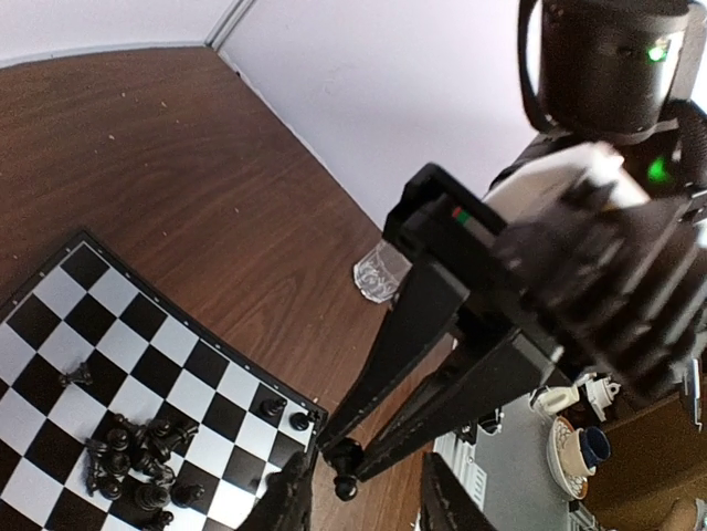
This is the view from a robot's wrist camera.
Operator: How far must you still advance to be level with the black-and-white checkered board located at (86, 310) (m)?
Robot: around 0.126 m
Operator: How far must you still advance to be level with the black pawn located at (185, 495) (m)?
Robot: around 0.059 m
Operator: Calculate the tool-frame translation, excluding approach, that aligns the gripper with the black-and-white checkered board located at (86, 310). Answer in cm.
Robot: left 20.6 cm, down 2.7 cm
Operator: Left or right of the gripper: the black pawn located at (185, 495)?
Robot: left
